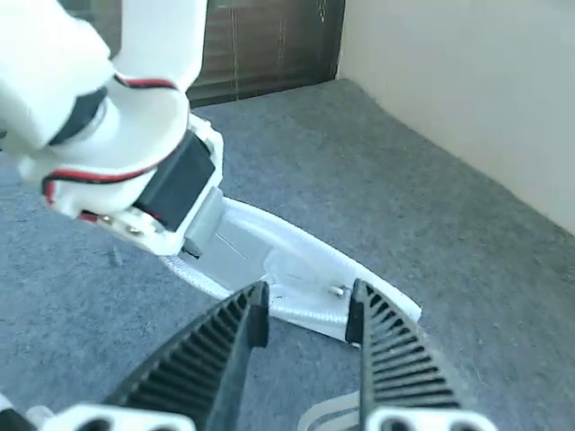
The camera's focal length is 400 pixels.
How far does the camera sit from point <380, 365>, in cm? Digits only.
9.0
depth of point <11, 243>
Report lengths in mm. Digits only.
415
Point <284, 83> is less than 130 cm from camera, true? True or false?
true
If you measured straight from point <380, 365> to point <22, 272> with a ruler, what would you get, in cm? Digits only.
41.1
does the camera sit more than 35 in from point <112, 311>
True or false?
false
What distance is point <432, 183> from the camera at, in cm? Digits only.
53.0
